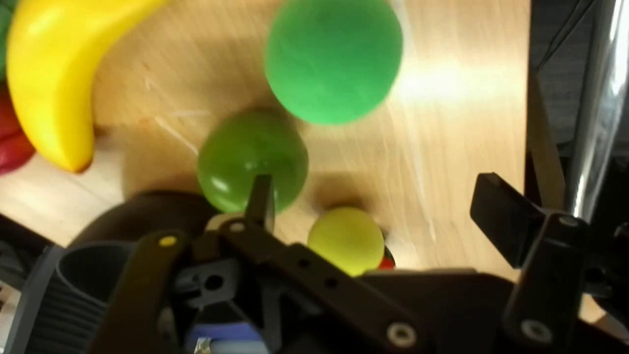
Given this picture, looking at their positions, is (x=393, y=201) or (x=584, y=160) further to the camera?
(x=393, y=201)

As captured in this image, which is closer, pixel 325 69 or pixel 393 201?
pixel 325 69

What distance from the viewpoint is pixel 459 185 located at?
27.1 cm

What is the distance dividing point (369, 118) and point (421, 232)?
0.147 m

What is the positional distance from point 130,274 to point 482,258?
34.7cm

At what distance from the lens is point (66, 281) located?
30.1cm

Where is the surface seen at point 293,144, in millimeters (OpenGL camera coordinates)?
(-13, 20, -208)

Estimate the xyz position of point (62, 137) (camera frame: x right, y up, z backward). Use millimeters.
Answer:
(-143, 23, -204)

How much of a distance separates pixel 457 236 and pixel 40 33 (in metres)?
0.323

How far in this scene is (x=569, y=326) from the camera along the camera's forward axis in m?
0.070

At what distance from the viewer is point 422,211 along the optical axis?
300mm

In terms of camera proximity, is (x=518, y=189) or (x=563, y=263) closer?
(x=563, y=263)

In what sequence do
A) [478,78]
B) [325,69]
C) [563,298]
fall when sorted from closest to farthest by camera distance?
[563,298] → [325,69] → [478,78]

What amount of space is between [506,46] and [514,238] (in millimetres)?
106

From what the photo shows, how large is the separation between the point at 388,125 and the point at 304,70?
0.305ft

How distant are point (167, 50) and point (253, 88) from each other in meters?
0.049

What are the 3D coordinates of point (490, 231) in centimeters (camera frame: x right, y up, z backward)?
(7.2, -2.2, -14.9)

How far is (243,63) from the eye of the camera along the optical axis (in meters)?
0.200

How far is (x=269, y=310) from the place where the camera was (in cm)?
10.0

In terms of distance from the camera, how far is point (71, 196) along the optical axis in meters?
0.312

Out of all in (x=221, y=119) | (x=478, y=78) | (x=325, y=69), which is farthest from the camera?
(x=221, y=119)

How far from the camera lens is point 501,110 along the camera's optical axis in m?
0.215

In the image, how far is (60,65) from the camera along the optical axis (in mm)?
164
